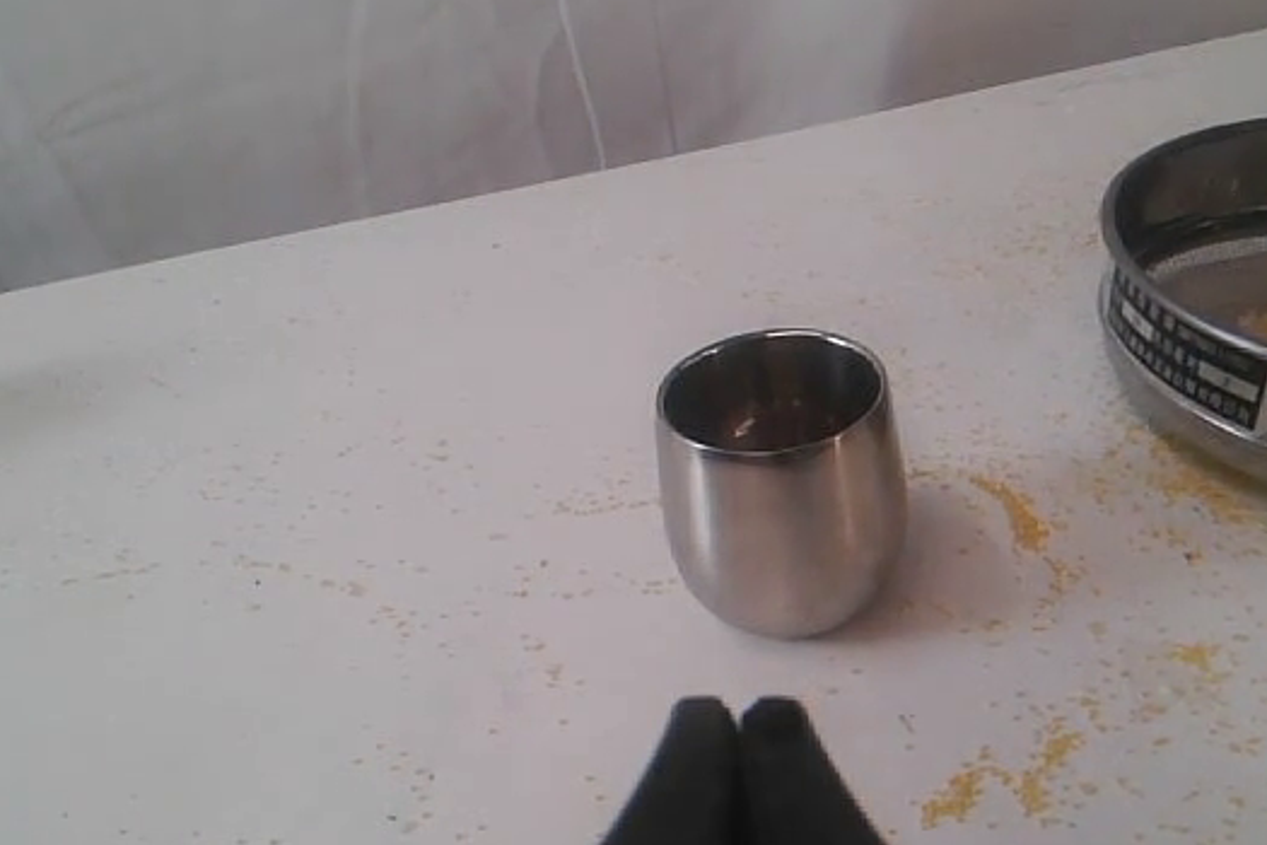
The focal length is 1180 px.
Measured horizontally, which side edge of the photo is a shorter distance from the sieve: left or right? Right
If a marble started at the sieve and rolled straight toward the left edge of the photo, would it cross the photo's centre line? Yes
